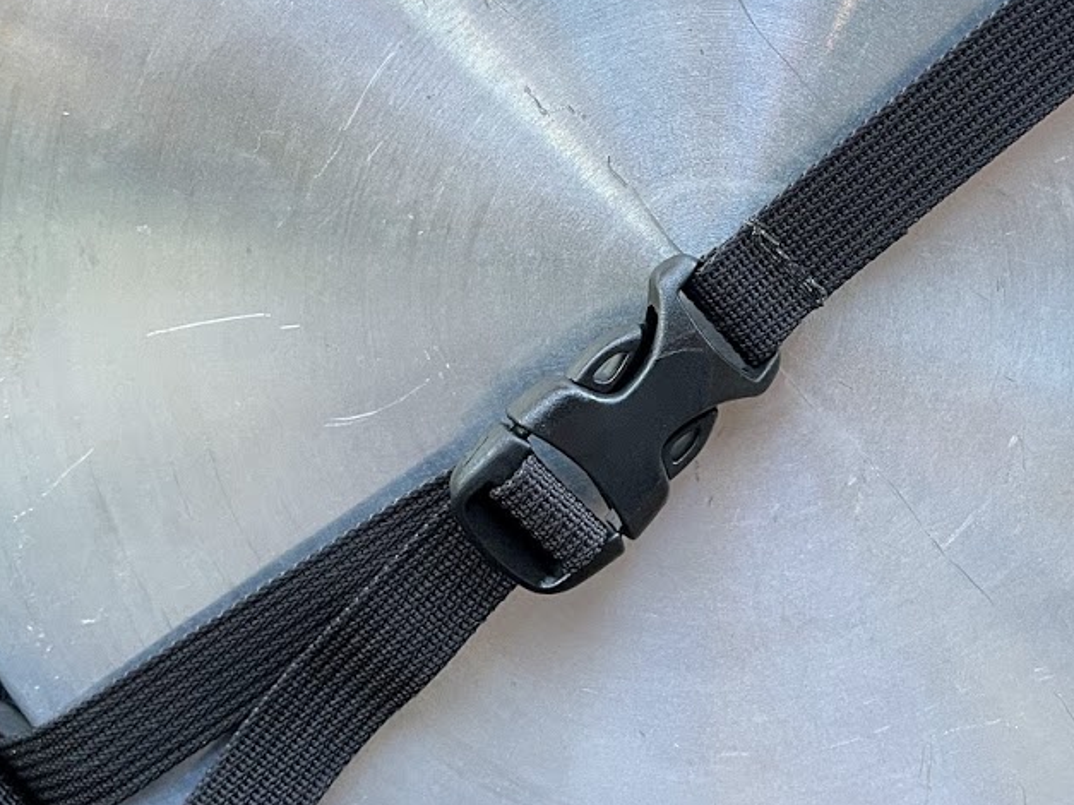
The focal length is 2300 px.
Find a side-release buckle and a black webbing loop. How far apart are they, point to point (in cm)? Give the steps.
Side-release buckle: pixel (608, 432), depth ≈ 32.7 cm
Black webbing loop: pixel (1066, 23), depth ≈ 32.8 cm
Difference across the image ≈ 8.7 cm
Depth difference = 32.8 - 32.7 = 0.1 cm
Straight-line distance = √(difference across the image² + depth difference²) = √(8.7² + 0.1²) = 8.7 cm
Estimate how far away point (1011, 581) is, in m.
0.34
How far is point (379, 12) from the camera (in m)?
0.33
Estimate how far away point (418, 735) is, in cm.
34.6
